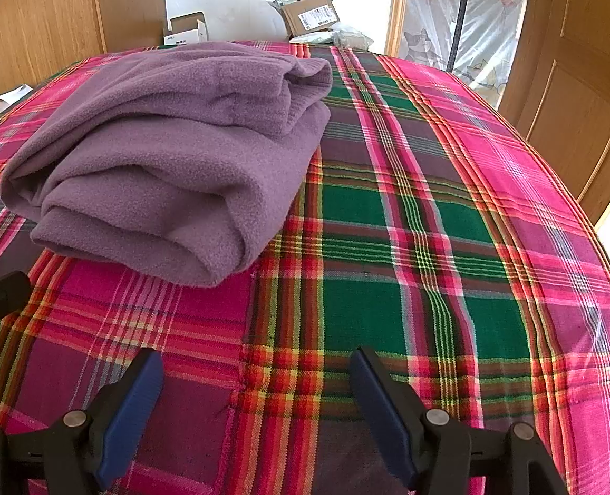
(1) Quick one: the spot at (376, 275) nearer the lens than the spot at (409, 421)?
a: No
b: Yes
Solution: a: No
(2) Let me know how far beyond the spot at (23, 199) the spot at (368, 87) sits along the viewing direction.
a: 71.2 centimetres
b: 21.5 centimetres
c: 129.4 centimetres
d: 39.2 centimetres
Solution: b: 21.5 centimetres
(3) Need depth of the spot at (74, 239) from the camera.
a: 36.0 centimetres
b: 11.0 centimetres
c: 65.1 centimetres
d: 19.9 centimetres
Solution: b: 11.0 centimetres
(4) Estimate the camera's range to the spot at (305, 262).
a: 10.3 centimetres
b: 6.9 centimetres
c: 15.5 centimetres
d: 4.6 centimetres
Solution: c: 15.5 centimetres
